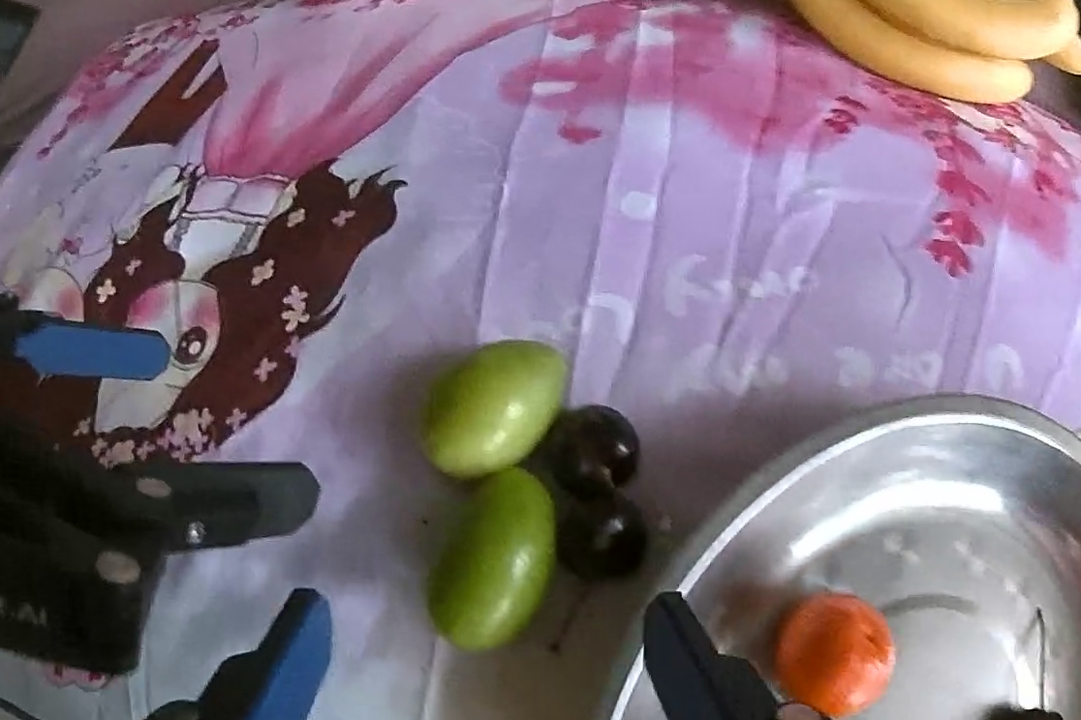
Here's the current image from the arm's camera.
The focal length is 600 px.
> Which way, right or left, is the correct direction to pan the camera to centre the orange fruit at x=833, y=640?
right
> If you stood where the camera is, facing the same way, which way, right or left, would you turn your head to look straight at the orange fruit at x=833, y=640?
right
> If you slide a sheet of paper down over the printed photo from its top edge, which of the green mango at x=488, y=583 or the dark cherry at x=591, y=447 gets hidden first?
the dark cherry
